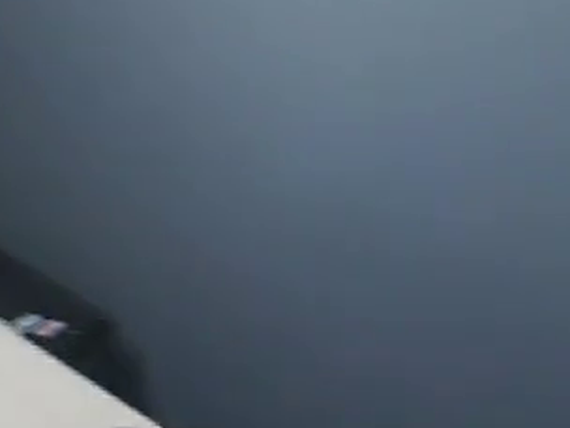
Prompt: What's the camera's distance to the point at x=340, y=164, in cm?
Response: 83.0 centimetres.

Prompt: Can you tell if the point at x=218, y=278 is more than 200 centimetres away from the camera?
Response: No.

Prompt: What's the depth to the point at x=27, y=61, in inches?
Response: 41.1 inches.

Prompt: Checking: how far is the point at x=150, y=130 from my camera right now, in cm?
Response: 95.2 centimetres.

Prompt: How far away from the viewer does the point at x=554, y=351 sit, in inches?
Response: 30.5 inches.

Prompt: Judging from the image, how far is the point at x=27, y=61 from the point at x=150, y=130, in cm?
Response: 20.3 centimetres.

